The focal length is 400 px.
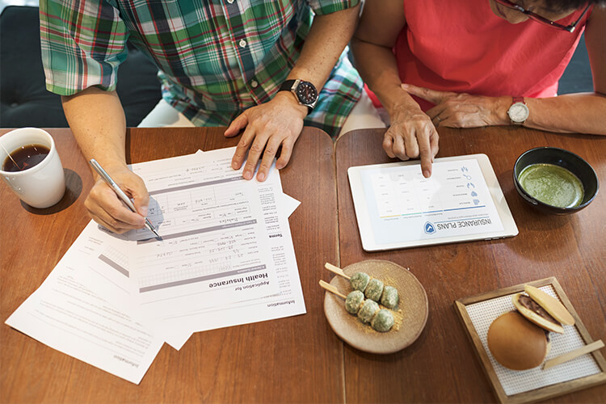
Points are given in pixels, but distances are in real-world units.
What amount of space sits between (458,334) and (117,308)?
664 mm

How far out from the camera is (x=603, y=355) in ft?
2.38

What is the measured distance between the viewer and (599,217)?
896mm

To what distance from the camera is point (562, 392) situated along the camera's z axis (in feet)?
2.24

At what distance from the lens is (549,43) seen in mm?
1066

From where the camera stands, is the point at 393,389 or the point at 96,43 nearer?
the point at 393,389

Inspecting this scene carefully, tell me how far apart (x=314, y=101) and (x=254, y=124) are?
0.22 meters

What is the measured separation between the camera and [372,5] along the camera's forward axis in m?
1.18

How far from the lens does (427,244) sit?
0.86 meters

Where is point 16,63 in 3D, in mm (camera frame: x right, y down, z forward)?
(-1232, -596, 1738)

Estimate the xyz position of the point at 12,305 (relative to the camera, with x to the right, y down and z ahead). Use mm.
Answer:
(-585, 207, 814)

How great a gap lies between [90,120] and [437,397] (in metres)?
1.01

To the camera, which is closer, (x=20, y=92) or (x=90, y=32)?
(x=90, y=32)

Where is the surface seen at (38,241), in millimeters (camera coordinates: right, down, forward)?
(-589, 87, 900)

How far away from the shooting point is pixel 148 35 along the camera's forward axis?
3.56ft

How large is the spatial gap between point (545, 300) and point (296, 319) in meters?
0.45

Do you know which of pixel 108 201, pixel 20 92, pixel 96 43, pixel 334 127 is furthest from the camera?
pixel 20 92

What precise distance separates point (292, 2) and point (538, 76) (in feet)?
2.41

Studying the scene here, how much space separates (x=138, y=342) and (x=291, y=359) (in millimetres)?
290

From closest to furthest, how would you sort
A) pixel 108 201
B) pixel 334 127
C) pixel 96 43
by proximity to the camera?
pixel 108 201
pixel 96 43
pixel 334 127

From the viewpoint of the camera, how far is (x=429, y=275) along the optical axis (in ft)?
2.71

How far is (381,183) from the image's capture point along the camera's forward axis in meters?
0.97
